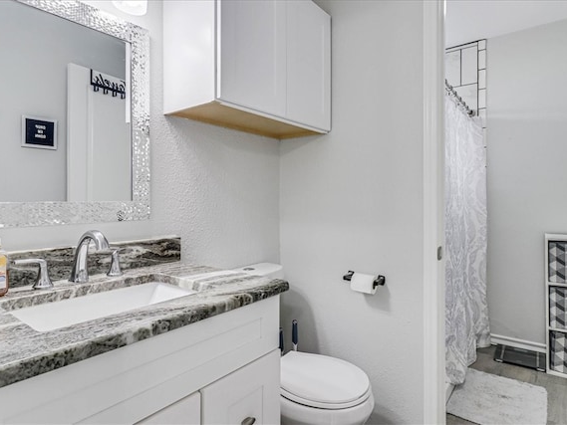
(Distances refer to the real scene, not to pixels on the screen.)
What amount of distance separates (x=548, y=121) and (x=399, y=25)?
177cm

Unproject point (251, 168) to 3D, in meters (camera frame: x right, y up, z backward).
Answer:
(-0.16, 0.21, -1.73)

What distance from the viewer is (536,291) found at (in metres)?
2.66

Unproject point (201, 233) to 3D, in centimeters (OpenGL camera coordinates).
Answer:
(-35, -9, -149)

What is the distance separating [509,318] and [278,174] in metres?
2.22

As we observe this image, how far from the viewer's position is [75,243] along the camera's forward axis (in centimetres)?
109

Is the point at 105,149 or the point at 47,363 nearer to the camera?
the point at 47,363

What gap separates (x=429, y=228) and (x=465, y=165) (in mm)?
1148

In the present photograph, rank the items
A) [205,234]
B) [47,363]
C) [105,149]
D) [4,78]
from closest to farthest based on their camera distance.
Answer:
[47,363]
[4,78]
[105,149]
[205,234]

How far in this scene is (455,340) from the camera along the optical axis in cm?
204

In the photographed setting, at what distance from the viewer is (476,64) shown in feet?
9.45

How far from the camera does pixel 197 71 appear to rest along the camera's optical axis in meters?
1.21

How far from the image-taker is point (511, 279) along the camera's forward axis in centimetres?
276

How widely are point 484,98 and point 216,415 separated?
2.99m

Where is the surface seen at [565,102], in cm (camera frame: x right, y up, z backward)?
(199, 78, -253)

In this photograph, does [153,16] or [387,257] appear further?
[387,257]

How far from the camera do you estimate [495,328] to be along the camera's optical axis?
2808mm

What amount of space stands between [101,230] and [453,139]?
193 cm

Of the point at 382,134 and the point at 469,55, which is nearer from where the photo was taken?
the point at 382,134

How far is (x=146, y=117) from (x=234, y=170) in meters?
0.47

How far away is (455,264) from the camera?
6.86 feet

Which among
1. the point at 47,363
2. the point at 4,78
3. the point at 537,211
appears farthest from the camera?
the point at 537,211

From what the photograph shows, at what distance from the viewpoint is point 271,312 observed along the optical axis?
1.02 m
